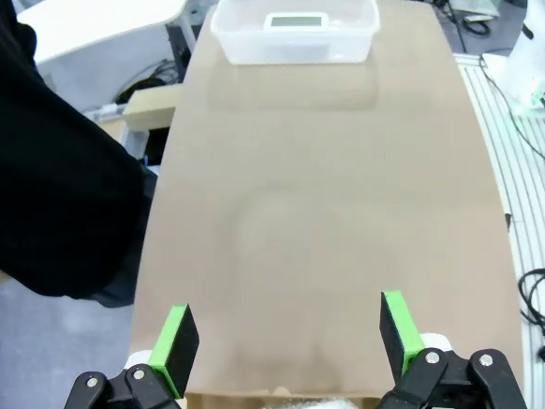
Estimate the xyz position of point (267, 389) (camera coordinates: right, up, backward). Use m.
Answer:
(-0.009, -0.251, -0.415)

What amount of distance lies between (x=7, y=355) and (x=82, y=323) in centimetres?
67.0

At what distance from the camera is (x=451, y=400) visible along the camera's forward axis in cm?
8.3

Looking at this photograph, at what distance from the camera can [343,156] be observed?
1.829 ft

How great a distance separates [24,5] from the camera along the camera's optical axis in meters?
2.502

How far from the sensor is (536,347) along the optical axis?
47.6 centimetres

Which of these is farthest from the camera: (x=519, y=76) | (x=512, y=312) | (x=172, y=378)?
(x=519, y=76)

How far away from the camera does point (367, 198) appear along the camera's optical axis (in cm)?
51.8

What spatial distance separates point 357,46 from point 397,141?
206 millimetres

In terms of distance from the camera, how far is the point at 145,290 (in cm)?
49.6

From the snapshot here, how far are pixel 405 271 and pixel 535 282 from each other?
0.351 m

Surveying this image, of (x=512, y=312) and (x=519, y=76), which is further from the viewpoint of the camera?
(x=519, y=76)

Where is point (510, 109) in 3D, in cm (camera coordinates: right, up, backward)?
(61.9, 25.2, -71.1)

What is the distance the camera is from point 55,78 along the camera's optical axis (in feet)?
7.556

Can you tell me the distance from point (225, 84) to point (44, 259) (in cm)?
48.8

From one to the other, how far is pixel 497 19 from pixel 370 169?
2.580 m

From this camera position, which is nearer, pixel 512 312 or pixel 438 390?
pixel 438 390

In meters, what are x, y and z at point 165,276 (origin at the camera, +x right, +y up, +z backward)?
(-0.167, -0.111, -0.503)

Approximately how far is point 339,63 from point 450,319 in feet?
1.731

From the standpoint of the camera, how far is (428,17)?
0.711 meters

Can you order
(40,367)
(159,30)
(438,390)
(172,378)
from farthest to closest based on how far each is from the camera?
(159,30) > (40,367) > (172,378) > (438,390)

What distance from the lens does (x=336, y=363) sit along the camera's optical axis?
16.48 inches

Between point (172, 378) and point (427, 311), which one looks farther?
point (427, 311)
